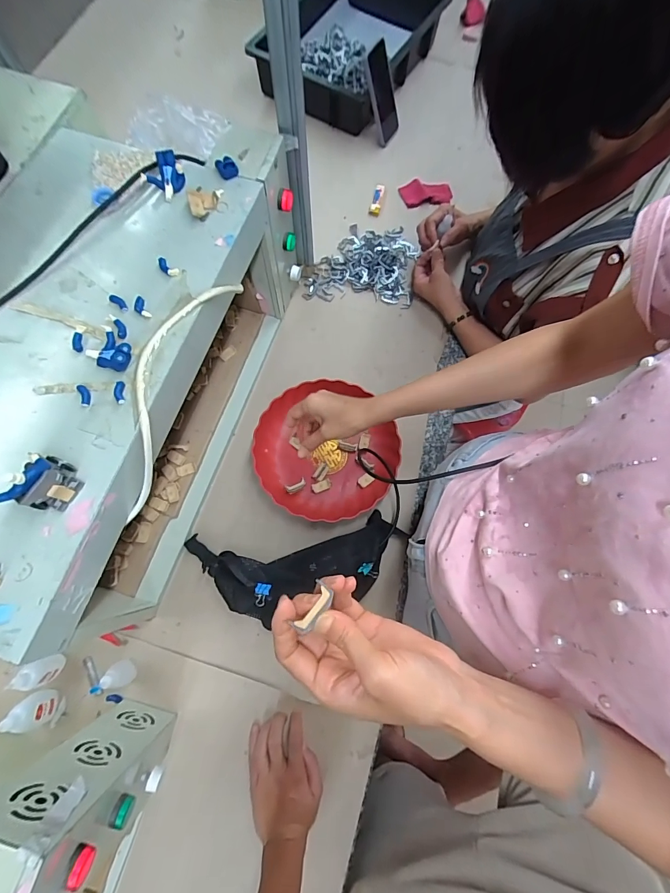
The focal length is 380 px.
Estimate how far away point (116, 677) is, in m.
0.523
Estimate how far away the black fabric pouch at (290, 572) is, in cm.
57.2
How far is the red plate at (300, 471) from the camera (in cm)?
65.3
